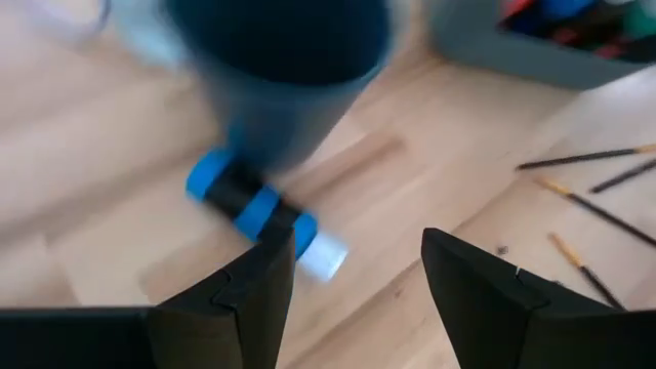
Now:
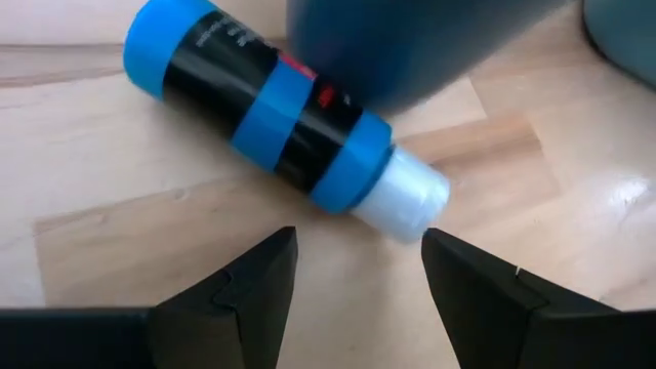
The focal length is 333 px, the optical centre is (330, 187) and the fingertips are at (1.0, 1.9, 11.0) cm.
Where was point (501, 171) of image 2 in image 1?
[381, 168]
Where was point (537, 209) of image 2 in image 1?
[407, 186]
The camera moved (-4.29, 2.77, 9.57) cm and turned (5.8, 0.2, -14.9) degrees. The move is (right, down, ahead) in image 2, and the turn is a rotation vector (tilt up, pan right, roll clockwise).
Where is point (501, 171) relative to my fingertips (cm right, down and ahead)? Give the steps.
Match in image 1: (381, 168)
Lens distortion: small
Without the rotation = (381, 168) rotated by (-5.8, -0.2, 14.9) degrees = (379, 215)
Parallax in x = 379 − 501 = -122 px
Pixels from centre = 379 − 330 = 49 px
Depth = (focal length × move right − pixels from centre × move ahead) / parallax = (333 × (-4.29) − 49 × 9.57) / (-122) = (-1428.57 − 468.93) / (-122) = -1897.5 / (-122) = 15.6 cm
Right of the camera = (x − centre x) × depth / focal length = (501 − 330) × 15.6 / 333 = 8.0 cm
Down from the camera = (y − centre y) × depth / focal length = (171 − 187) × 15.6 / 333 = -0.7 cm
From the fingertips = (right, down, depth) − fingertips = (8.0, -0.7, 15.6) − (1.0, 1.9, 11.0) = (7.0, -2.6, 4.6) cm
Between the fingers? no
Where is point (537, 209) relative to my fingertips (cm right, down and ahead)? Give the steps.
Match in image 1: (407, 186)
Lens distortion: small
Without the rotation = (407, 186) rotated by (-5.8, -0.2, 14.9) degrees = (400, 239)
Parallax in x = 400 − 537 = -137 px
Pixels from centre = 400 − 330 = 70 px
Depth = (focal length × move right − pixels from centre × move ahead) / parallax = (333 × (-4.29) − 70 × 9.57) / (-137) = (-1428.57 − 669.9) / (-137) = -2098.47 / (-137) = 15.3 cm
Right of the camera = (x − centre x) × depth / focal length = (537 − 330) × 15.3 / 333 = 9.5 cm
Down from the camera = (y − centre y) × depth / focal length = (209 − 187) × 15.3 / 333 = 1.0 cm
From the fingertips = (right, down, depth) − fingertips = (9.5, 1.0, 15.3) − (1.0, 1.9, 11.0) = (8.5, -0.9, 4.3) cm
Between the fingers? no
